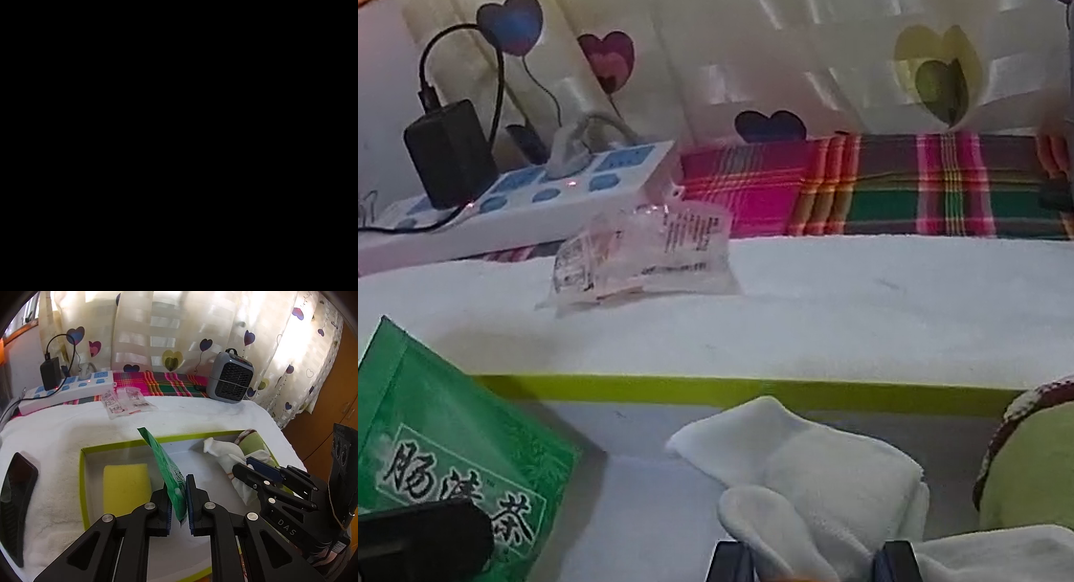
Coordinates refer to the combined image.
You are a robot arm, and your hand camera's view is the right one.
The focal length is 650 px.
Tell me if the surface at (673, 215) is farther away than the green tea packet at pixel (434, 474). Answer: Yes
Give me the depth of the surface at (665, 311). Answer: Approximately 27 centimetres.
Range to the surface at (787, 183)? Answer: Estimated at 38 centimetres.
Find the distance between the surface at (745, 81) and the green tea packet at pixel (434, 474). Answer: Roughly 33 centimetres.
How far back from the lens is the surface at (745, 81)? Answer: Close to 41 centimetres.
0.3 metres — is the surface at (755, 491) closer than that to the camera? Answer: Yes
